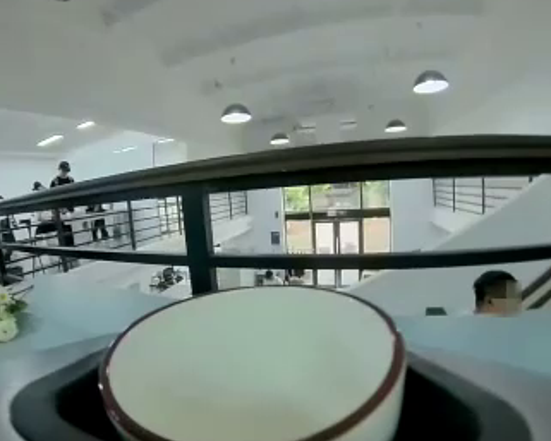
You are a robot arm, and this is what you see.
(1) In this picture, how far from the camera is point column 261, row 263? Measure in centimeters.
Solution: 56.1 centimeters, roughly.
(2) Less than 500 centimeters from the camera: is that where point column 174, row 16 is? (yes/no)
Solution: yes
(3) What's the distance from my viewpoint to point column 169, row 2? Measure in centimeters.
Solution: 262.6 centimeters.
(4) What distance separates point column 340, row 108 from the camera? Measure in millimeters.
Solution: It's about 5452 millimeters away.
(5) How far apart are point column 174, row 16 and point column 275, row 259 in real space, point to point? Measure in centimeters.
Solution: Estimated: 398.8 centimeters.
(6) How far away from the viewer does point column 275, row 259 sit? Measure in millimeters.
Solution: Its depth is about 551 millimeters.
